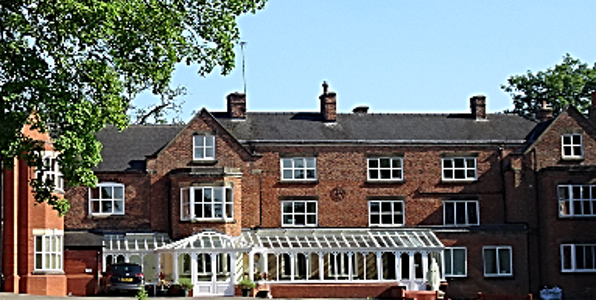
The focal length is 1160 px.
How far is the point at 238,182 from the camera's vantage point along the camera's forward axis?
57366 millimetres

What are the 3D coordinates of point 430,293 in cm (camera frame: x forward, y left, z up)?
(3784, -425, -461)

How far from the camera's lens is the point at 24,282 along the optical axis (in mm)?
50307

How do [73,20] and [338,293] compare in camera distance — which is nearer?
[73,20]

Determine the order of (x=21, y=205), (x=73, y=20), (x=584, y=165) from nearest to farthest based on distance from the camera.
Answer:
(x=73, y=20), (x=21, y=205), (x=584, y=165)

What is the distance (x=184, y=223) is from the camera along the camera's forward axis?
56.6m

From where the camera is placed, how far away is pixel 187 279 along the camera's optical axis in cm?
5411

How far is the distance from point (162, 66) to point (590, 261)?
38.2 metres

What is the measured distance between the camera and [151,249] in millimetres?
55072

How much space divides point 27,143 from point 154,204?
33.3m

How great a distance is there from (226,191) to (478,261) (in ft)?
43.4

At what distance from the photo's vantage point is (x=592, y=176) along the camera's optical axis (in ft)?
194

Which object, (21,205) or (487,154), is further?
(487,154)

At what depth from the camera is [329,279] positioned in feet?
187

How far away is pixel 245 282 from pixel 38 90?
3066 centimetres

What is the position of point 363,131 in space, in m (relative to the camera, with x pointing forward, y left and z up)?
(61.09, -3.41, 0.98)

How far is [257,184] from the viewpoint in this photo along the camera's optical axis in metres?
59.2

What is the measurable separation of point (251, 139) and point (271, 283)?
27.4ft

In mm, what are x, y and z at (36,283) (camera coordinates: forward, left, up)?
(50287, 11468, -5888)

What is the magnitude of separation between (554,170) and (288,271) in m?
14.3

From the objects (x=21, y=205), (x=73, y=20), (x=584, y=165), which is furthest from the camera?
(x=584, y=165)

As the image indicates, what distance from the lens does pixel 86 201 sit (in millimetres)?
56927
